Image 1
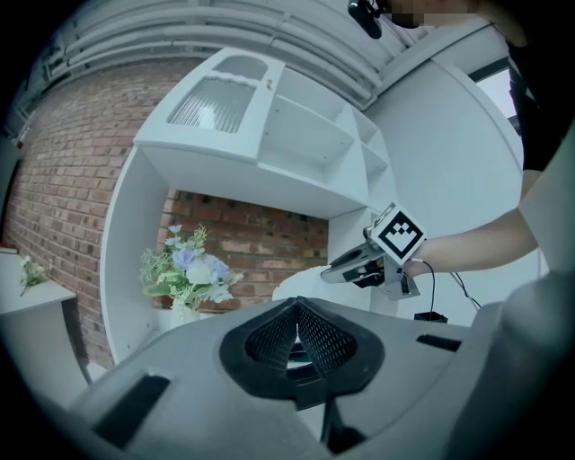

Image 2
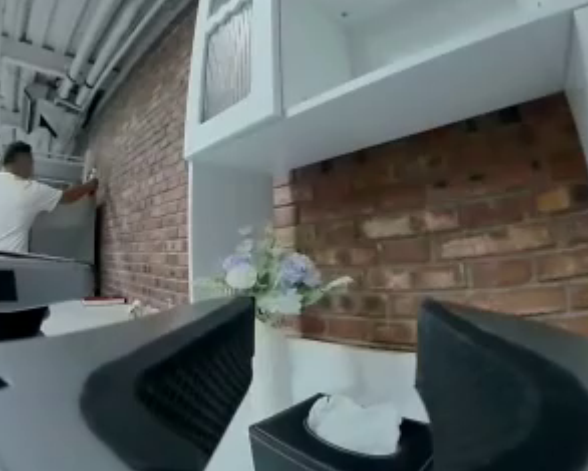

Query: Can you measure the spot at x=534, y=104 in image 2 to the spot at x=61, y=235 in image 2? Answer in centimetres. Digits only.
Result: 273.8
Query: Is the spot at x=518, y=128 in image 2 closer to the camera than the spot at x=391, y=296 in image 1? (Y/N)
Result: N
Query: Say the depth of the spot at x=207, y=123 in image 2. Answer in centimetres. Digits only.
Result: 55.6
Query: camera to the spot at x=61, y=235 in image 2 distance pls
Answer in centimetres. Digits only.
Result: 205.4
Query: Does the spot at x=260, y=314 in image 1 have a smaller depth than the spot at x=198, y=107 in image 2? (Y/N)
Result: Y
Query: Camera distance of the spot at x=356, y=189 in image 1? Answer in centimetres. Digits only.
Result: 48.4
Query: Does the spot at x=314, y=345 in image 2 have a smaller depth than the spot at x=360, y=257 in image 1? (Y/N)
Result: N
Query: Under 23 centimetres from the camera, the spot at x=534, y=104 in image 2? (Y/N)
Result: N
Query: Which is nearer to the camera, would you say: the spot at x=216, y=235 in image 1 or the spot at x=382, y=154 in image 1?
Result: spot at x=216, y=235 in image 1
